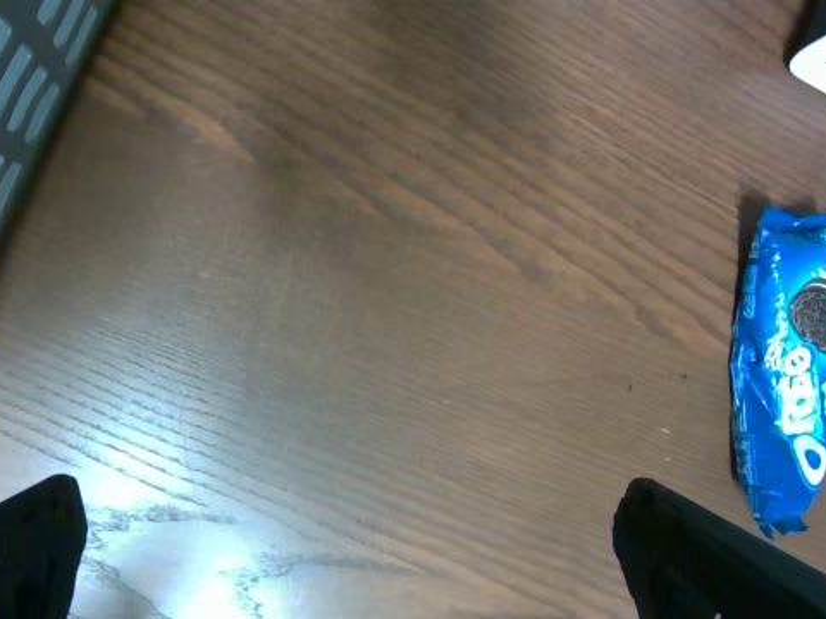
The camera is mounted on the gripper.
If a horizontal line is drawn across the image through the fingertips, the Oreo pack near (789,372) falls above it.
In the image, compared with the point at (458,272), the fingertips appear lower.
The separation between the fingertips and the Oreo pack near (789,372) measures 36.1 cm.
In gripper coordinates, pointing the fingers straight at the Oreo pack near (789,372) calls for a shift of 26.9 cm right and 10.9 cm down.
